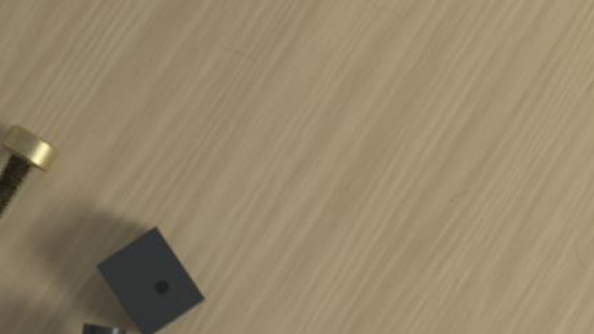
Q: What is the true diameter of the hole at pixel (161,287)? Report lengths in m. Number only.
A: 0.010
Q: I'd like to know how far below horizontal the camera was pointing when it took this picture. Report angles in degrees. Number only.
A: 79
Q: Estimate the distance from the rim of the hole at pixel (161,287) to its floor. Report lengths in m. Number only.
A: 0.005
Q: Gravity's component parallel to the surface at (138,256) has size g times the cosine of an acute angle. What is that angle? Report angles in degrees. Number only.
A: 90
